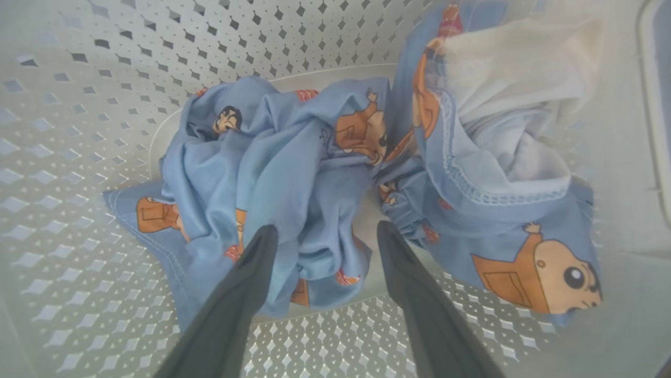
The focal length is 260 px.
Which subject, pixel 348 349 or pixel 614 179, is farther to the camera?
pixel 348 349

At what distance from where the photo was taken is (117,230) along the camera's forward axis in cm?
14.5

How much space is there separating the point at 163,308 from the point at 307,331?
0.105m

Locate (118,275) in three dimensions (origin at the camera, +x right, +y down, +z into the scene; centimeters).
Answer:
(-12.0, 5.1, 14.0)

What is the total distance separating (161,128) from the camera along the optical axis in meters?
0.156

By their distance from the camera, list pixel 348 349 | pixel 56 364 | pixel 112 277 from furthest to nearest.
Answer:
pixel 348 349 → pixel 112 277 → pixel 56 364

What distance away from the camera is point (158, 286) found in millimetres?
163

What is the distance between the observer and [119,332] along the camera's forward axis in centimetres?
13.2

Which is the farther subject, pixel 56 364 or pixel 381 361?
pixel 381 361

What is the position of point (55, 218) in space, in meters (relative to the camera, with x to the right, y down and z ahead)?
(-0.126, 0.016, 0.112)

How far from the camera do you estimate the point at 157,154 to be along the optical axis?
0.530 ft

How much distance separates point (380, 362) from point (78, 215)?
198mm

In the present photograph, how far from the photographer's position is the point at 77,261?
0.394 feet

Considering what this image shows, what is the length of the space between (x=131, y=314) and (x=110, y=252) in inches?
1.46

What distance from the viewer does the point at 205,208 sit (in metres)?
0.144

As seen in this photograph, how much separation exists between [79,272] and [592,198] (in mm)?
251

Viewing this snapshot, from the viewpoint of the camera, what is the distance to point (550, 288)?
0.107 m

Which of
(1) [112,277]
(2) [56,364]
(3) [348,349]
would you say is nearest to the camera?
(2) [56,364]

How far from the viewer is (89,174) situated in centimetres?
12.5

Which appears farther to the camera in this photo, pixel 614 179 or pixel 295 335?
pixel 295 335

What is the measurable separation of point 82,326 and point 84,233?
0.044 meters

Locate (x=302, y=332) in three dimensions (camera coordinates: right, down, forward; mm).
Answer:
(-25, 118, 203)

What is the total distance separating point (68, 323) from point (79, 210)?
52mm
